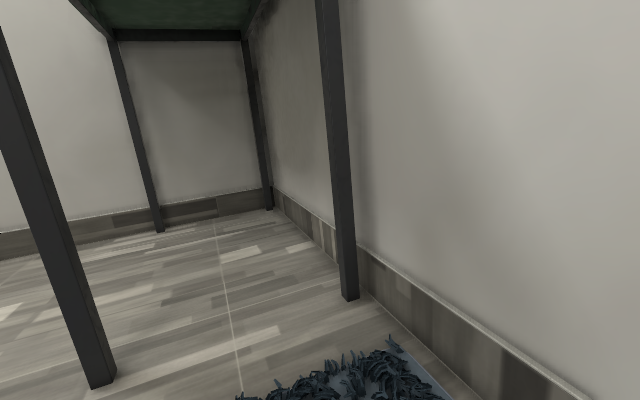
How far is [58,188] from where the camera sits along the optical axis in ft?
3.513

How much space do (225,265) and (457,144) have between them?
692 millimetres

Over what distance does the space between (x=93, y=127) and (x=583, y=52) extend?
1.342 meters

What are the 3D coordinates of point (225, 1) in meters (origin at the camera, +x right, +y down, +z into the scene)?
(-0.282, -0.592, 0.876)

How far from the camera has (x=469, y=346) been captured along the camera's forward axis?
0.380m

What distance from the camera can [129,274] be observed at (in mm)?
835

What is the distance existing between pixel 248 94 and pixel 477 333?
1135 millimetres

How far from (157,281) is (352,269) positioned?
21.05 inches

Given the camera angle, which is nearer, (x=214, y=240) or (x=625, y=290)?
(x=625, y=290)

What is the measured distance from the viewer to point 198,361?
0.490 metres

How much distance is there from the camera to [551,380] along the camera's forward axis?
28.6 cm

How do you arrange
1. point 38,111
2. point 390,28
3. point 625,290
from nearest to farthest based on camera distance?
point 625,290, point 390,28, point 38,111

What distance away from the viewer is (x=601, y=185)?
0.228m

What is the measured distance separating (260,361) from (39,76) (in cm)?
120.1

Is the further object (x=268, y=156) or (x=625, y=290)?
(x=268, y=156)

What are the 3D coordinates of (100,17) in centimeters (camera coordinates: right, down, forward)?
(-64.6, -53.7, 86.4)

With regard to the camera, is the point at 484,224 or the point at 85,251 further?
the point at 85,251

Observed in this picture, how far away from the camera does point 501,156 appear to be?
300 mm

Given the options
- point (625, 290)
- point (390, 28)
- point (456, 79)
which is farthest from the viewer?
point (390, 28)

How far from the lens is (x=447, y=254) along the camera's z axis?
399 mm

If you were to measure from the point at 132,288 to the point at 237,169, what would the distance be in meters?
0.660

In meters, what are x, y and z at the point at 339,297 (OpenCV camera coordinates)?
(0.042, 0.208, 0.626)

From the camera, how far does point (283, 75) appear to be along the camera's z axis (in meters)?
0.925
